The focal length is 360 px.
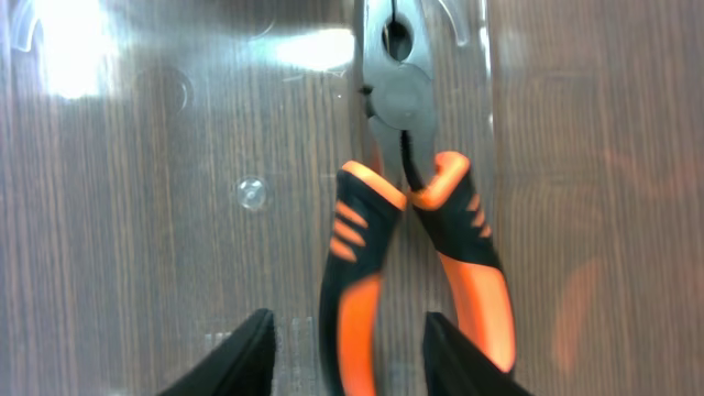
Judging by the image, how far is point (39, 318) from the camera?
114mm

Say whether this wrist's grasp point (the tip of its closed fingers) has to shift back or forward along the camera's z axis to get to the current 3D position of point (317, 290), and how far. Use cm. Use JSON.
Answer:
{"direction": "forward", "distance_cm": 2.5}

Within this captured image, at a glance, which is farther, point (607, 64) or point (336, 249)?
point (607, 64)

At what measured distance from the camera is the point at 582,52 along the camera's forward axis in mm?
125

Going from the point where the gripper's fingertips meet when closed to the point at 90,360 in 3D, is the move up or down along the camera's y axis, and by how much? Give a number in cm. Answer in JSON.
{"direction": "down", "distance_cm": 1.8}

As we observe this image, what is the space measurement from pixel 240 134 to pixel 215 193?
21 millimetres

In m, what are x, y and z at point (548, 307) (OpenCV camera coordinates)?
(0.070, 0.039, 0.125)

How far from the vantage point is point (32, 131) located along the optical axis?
113mm

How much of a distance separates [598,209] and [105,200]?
6.64 inches

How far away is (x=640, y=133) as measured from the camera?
12.7cm

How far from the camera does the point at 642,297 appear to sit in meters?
0.127

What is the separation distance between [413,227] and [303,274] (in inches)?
1.59

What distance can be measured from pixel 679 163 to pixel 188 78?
6.86 inches

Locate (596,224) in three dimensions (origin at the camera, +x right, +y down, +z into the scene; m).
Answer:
(0.088, 0.010, 0.126)

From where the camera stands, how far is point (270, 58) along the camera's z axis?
118 millimetres

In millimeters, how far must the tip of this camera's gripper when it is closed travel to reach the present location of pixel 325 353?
20

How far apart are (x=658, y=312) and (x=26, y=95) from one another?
0.747 ft

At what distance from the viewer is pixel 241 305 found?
4.64 inches

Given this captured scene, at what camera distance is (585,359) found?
0.126 m

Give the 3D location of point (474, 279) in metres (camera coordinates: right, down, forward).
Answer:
(0.038, 0.025, 0.107)

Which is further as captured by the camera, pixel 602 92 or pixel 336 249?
pixel 602 92

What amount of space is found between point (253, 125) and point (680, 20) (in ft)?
0.512

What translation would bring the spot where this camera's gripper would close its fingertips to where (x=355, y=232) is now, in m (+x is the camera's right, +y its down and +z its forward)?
(0.002, -0.025, 0.008)

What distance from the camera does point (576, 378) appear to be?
12.5 cm
